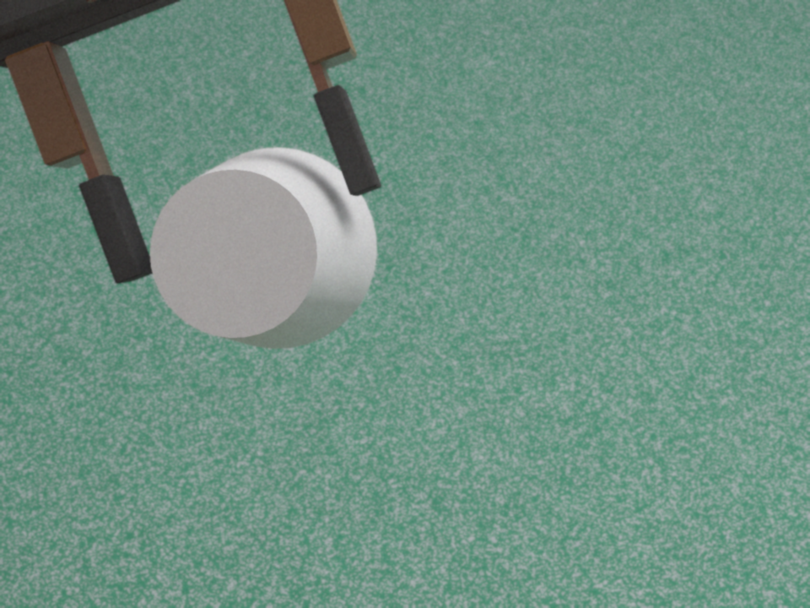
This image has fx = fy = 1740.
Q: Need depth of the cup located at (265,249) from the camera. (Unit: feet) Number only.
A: 1.7
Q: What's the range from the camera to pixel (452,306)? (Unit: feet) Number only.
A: 7.4
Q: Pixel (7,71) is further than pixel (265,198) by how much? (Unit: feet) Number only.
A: 7.2
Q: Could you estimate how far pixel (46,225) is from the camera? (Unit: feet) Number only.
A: 7.8
